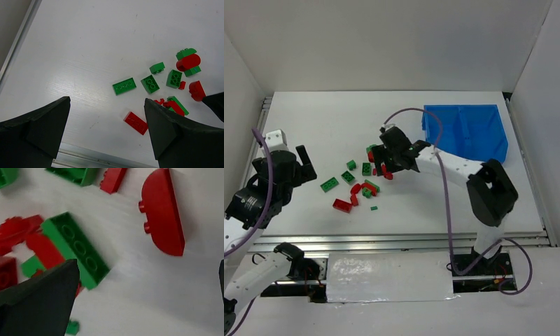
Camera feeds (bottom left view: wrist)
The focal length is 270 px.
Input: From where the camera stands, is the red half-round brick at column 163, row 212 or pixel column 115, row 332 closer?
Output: The red half-round brick at column 163, row 212.
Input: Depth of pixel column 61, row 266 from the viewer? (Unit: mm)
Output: Around 136 millimeters.
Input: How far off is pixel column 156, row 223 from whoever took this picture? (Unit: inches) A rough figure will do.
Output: Around 7 inches.
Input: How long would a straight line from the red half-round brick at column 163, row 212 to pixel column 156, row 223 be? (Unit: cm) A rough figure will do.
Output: Around 1 centimeter.
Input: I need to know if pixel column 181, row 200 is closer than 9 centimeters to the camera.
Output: Nope.
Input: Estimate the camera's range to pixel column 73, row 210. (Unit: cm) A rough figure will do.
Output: Around 23 centimeters.
